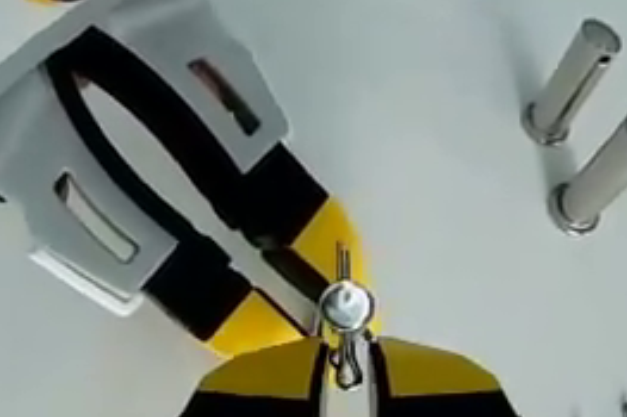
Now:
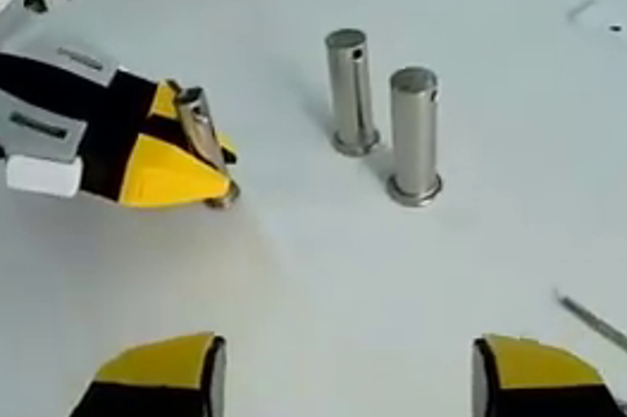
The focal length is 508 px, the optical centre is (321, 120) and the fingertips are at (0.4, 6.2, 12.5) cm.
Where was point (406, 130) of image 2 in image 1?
[608, 166]
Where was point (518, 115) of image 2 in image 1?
out of view
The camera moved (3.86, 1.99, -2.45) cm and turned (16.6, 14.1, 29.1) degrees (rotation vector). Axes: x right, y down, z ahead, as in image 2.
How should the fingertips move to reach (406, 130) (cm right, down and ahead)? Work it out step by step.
In image 1: (608, 166)
Lens distortion: too large to triangulate
Depth by eye ≈ 21.1 cm
Right of the camera = (x − centre x) × depth ÷ focal length = (406 − 321) × 21.1 ÷ 508 = 3.5 cm
Down from the camera = (y − centre y) × depth ÷ focal length = (130 − 120) × 21.1 ÷ 508 = 0.4 cm
Offset = (right, down, depth) − fingertips = (3.5, 0.4, 21.1) − (0.4, 6.2, 12.5) = (3.1, -5.8, 8.6) cm
Is that point where the fingertips would close? no
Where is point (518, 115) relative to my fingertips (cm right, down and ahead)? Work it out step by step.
In image 1: out of view, so can't triangulate
Depth by eye ≈ 27.8 cm
Right of the camera ≈ 11.4 cm
Down from the camera ≈ -0.3 cm
Offset = (right, down, depth) − fingertips = (11.4, -0.3, 27.8) − (0.4, 6.2, 12.5) = (11.0, -6.5, 15.3) cm
Is that point where the fingertips would close? no
